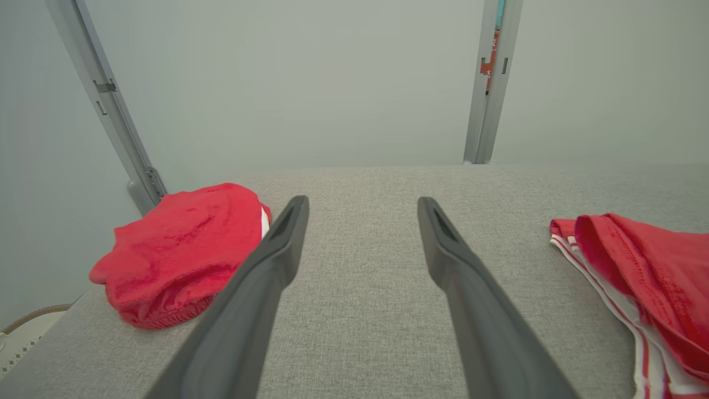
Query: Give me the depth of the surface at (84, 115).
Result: 60.5 cm
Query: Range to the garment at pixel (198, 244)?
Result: 26.2 cm
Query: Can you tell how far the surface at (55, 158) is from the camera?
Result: 55.3 cm
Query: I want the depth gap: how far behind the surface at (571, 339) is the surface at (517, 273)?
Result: 5.0 cm
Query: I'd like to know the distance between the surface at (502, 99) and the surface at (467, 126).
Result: 10.3 cm
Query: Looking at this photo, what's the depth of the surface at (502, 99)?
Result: 66.3 cm
